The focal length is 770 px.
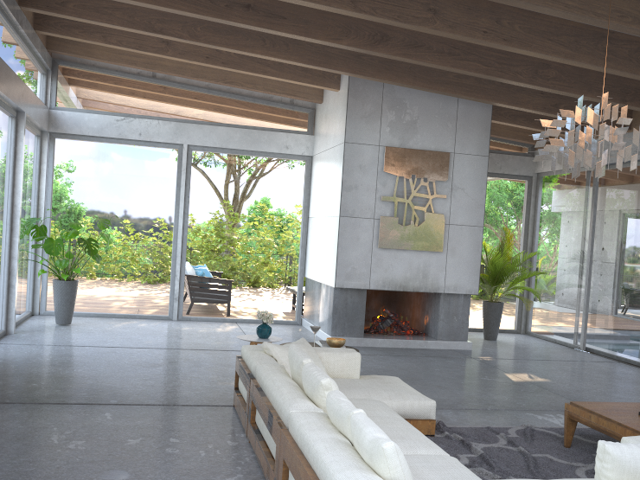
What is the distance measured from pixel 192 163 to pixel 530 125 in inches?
200

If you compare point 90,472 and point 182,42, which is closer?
point 90,472

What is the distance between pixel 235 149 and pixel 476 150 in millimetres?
3732

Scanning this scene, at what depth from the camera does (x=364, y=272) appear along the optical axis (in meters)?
10.2

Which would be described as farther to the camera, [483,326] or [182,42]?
[483,326]

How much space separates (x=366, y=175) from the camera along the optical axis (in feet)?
33.3

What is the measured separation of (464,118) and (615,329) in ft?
11.9

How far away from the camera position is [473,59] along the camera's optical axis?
8534 millimetres

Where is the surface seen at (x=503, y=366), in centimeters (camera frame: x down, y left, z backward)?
(154, -225, -927)

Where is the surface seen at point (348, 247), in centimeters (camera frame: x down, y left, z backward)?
(10, -37, -1013)

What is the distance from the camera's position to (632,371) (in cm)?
951

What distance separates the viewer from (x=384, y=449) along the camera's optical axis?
116 inches

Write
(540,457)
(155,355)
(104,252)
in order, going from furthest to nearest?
(104,252) > (155,355) > (540,457)

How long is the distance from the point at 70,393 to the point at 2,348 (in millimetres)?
2322

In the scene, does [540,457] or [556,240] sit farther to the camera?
[556,240]

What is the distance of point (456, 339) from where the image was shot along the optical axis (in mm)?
10609

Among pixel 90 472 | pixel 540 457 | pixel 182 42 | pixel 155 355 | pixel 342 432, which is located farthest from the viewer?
pixel 182 42

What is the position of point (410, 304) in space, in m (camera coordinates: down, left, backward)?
(0.99, -1.39, -11.77)

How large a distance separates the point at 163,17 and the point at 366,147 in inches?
118

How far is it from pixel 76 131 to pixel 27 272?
85.6 inches

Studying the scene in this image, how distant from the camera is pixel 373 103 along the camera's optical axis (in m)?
10.2

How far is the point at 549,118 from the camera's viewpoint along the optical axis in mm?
11199

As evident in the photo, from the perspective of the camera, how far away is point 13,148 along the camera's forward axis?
30.4ft
